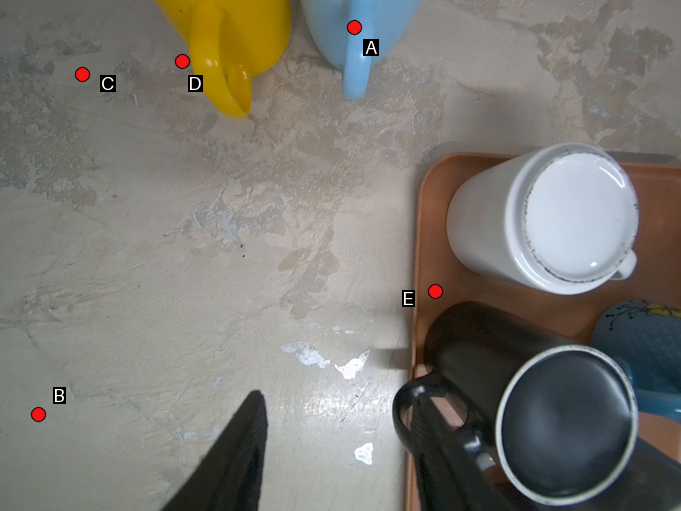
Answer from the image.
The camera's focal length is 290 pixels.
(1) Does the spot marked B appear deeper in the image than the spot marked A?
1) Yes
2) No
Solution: 1) Yes
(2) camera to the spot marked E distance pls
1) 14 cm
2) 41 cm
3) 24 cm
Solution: 3) 24 cm
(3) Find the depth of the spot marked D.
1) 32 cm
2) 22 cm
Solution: 2) 22 cm
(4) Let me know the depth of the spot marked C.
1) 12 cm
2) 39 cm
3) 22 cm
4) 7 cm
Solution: 3) 22 cm
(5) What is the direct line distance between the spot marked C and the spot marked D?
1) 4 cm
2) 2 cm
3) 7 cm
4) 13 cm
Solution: 3) 7 cm
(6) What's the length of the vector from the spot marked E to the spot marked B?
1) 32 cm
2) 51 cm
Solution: 1) 32 cm
